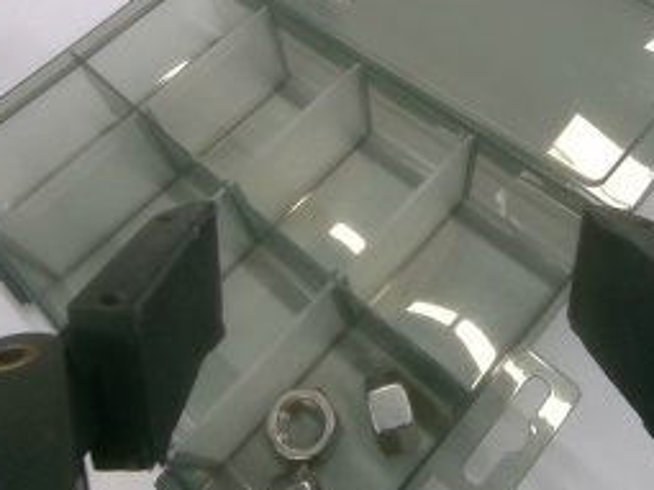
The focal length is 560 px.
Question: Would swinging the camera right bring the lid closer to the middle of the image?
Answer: yes

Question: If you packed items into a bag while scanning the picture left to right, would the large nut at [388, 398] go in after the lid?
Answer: no

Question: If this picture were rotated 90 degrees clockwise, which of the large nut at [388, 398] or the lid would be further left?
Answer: the large nut

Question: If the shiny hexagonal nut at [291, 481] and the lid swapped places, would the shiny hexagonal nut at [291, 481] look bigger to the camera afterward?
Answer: no

